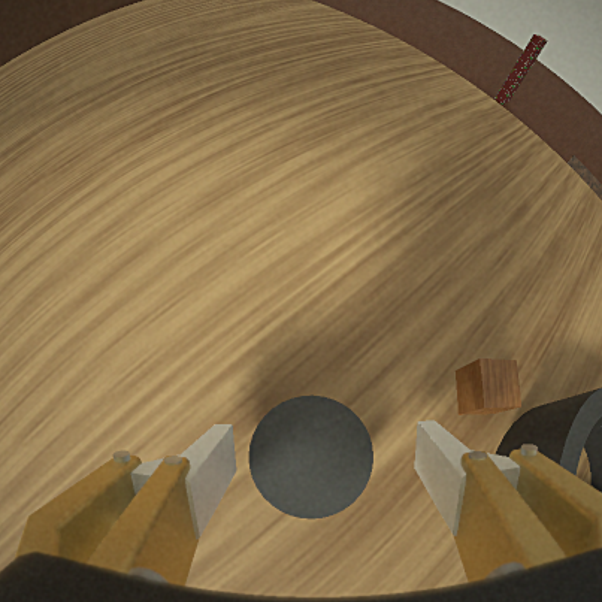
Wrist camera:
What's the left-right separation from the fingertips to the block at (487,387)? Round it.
right by 0.07 m

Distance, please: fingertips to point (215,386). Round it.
0.06 m

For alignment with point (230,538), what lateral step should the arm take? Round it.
left by 0.04 m

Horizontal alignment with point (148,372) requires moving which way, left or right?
left

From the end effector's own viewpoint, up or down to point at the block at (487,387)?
up

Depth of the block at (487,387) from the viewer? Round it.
0.14 m

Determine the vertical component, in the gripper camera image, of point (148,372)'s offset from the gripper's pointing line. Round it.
up by 0.02 m

